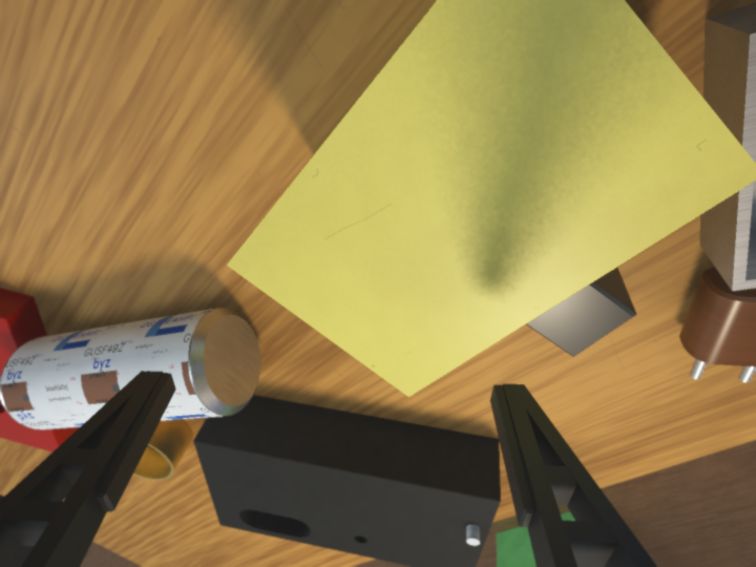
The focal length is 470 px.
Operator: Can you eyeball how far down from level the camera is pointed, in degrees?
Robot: 52 deg
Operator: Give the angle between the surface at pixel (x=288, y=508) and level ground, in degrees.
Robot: 0 deg
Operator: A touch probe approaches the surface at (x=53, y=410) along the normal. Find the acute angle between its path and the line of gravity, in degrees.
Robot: 7 deg
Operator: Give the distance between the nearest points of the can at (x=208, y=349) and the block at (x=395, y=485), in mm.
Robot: 19 millimeters
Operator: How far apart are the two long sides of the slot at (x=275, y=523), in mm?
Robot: 24 millimeters
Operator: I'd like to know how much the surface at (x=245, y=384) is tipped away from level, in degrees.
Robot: 90 deg
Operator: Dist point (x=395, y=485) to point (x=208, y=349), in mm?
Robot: 122 millimeters
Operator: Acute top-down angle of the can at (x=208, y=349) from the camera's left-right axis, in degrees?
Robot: 18 deg
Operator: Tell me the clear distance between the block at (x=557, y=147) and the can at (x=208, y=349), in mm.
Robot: 89 millimeters
